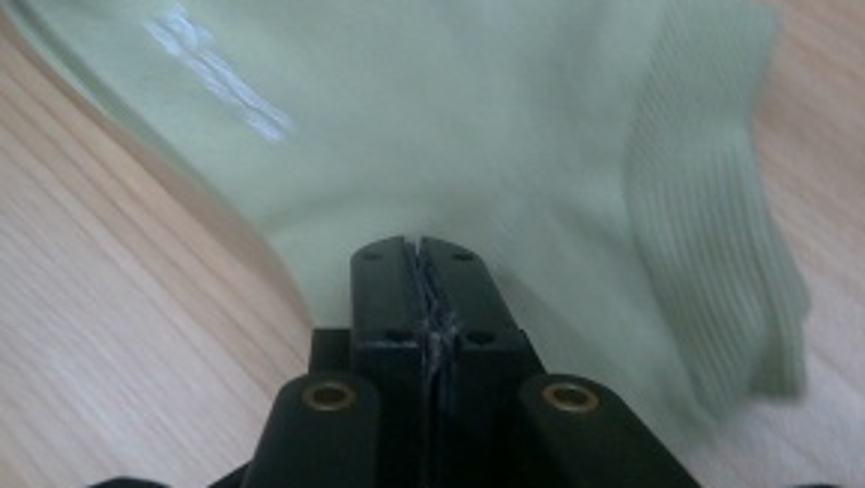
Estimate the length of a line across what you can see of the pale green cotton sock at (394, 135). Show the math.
Physical size ≈ 14.7 cm
Edges: (41, 47), (773, 230)
Apparent size = √((773 − 41)² + (230 − 47)²) = 755 px
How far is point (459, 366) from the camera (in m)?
0.074
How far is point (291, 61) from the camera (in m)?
0.123
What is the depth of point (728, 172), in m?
0.097
